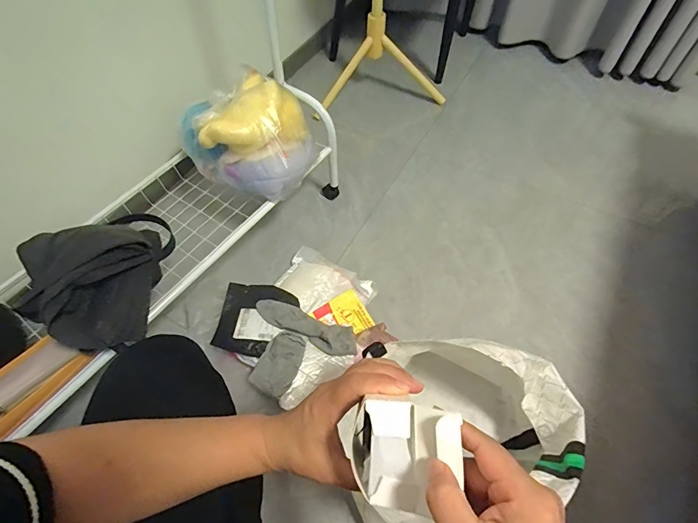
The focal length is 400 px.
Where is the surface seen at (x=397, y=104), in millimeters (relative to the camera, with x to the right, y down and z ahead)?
(166, -554, 1426)

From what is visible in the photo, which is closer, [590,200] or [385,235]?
[385,235]

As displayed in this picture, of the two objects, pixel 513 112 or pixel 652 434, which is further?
pixel 513 112

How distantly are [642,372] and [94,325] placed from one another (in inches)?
41.10

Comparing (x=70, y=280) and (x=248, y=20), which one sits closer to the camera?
(x=70, y=280)

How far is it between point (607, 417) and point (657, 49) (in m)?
1.270

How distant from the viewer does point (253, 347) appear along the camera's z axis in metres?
0.818

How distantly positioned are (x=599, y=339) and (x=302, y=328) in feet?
2.107

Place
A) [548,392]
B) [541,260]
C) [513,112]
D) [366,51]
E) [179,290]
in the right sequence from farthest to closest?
[513,112] > [366,51] > [541,260] > [179,290] > [548,392]

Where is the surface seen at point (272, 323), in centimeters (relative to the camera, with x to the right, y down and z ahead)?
(-16.5, 13.2, 84.7)

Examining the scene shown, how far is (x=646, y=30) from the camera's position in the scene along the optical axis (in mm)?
1362

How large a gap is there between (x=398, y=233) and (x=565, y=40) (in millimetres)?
1024

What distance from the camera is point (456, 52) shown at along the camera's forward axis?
1.590m

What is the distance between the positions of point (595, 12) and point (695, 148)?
1.886ft

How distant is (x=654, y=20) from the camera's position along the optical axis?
52.45 inches

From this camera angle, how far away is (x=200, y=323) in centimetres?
86.2

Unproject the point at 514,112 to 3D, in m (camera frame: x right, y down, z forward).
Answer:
(0.570, -0.519, 1.433)

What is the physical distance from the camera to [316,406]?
33.4 centimetres

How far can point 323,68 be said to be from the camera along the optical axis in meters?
1.539

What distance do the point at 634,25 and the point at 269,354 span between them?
155.1cm

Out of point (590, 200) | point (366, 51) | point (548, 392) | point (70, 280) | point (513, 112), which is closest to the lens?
point (70, 280)

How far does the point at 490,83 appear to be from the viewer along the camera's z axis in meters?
1.514

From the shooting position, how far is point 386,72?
4.836 feet
